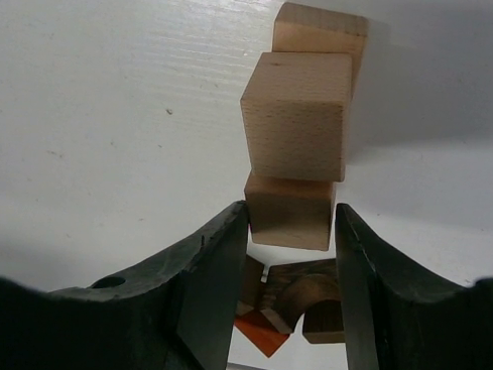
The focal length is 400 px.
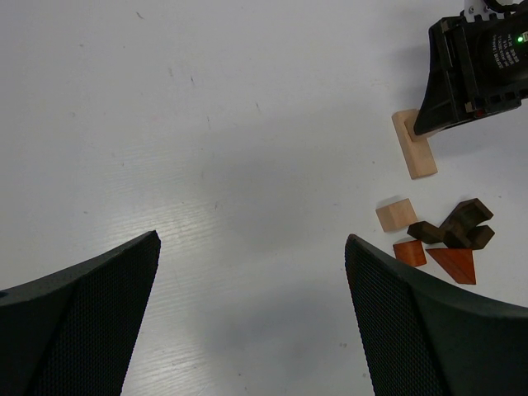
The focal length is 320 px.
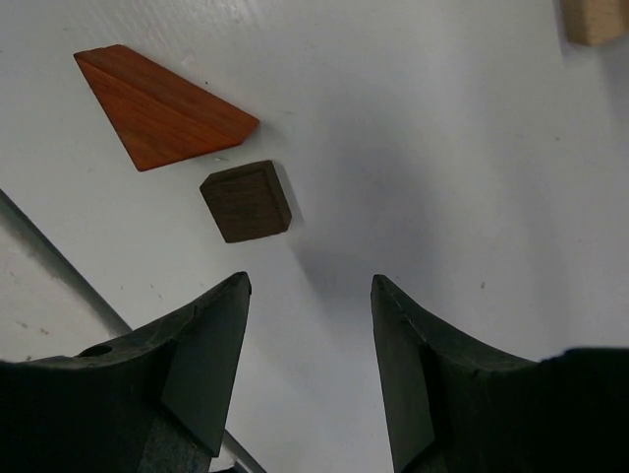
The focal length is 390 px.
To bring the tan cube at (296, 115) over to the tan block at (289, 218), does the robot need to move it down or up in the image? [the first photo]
Down

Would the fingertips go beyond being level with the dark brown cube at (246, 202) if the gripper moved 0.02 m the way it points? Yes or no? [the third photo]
No

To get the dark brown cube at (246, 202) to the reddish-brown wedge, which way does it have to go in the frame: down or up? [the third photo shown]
Up

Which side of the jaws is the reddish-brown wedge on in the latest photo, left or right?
Left

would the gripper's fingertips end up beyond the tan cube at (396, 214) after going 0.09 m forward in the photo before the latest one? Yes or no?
No

